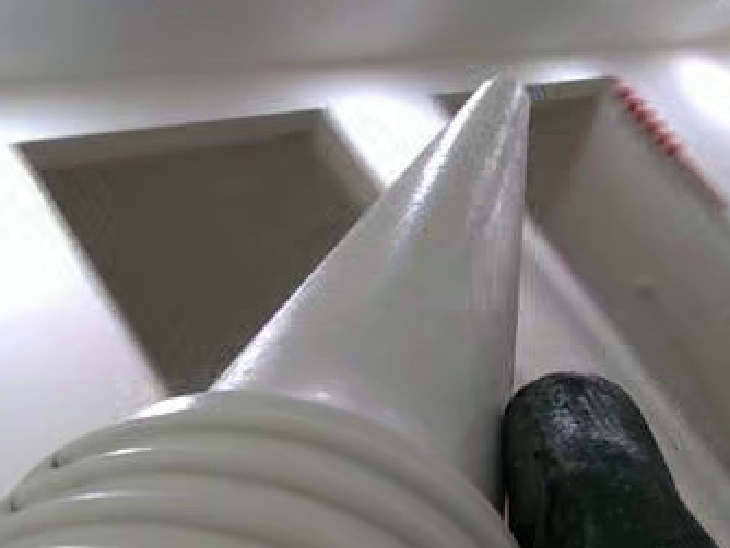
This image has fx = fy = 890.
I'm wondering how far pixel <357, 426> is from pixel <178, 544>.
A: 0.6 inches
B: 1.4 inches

A

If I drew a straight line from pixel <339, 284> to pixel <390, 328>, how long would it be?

0.4 inches.

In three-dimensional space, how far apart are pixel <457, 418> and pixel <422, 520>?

0.7 inches.

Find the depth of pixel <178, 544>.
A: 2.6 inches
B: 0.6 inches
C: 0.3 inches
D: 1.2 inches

A

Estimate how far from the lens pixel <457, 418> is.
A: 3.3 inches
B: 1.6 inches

A

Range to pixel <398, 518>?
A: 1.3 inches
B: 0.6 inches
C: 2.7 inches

C

